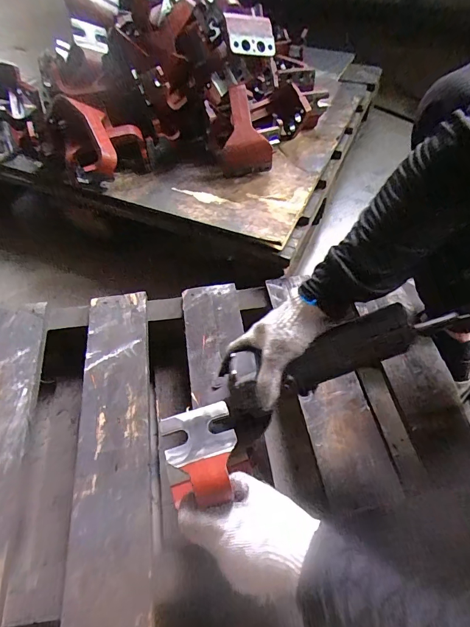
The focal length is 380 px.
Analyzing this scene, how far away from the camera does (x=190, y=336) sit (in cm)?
64.3

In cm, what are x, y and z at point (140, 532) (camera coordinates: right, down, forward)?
(-11.6, 27.1, 47.1)

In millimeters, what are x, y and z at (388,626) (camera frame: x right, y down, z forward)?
(103, 211, 257)

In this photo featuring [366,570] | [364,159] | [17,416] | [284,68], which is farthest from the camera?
[364,159]

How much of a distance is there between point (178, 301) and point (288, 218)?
26.4 cm

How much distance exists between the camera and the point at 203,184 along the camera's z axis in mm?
804

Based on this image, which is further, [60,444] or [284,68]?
[284,68]

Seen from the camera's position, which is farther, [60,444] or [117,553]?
[60,444]

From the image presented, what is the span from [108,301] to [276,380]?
1.272 feet

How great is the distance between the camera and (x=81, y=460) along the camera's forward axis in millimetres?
521

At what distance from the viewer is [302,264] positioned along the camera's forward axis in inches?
36.32

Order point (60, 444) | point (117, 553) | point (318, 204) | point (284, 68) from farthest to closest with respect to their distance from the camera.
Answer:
point (284, 68), point (318, 204), point (60, 444), point (117, 553)

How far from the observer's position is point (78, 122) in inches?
29.95

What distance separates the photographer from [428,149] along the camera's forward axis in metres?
0.36

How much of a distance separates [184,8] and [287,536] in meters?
1.01

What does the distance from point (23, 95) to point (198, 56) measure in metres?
0.52

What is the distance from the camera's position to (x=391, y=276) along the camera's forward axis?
0.41 m

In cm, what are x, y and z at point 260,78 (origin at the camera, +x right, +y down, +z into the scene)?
(6.1, -55.4, 89.9)

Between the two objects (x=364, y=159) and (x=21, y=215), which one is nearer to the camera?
(x=21, y=215)

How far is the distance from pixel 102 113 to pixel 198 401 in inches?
26.33

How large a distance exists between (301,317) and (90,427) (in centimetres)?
35.1

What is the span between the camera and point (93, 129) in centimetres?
75.2

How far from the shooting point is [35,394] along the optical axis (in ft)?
1.94
